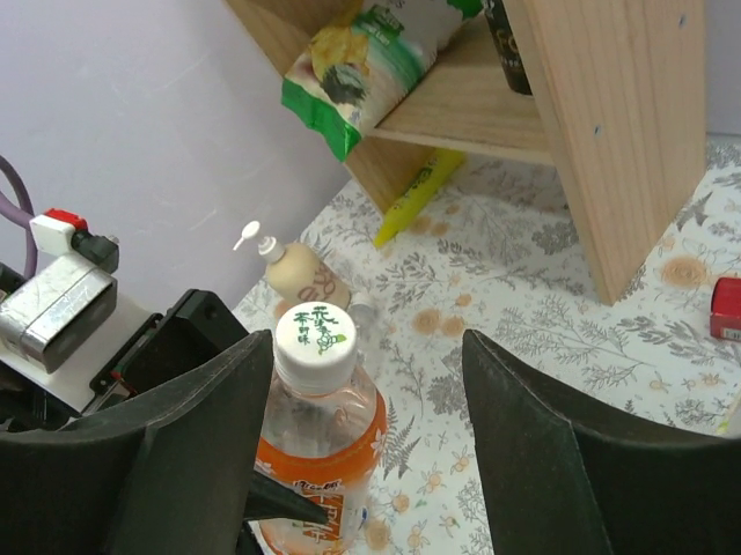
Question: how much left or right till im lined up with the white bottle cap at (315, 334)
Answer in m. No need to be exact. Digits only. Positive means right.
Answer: -0.02

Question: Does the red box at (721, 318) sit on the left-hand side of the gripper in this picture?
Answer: no

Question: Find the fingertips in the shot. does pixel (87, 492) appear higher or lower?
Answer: lower

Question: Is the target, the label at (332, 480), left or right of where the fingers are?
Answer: left

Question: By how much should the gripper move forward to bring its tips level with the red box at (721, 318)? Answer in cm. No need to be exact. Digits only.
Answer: 14

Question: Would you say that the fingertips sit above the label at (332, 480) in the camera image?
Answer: yes

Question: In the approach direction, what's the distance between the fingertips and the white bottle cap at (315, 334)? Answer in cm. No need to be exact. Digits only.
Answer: 1

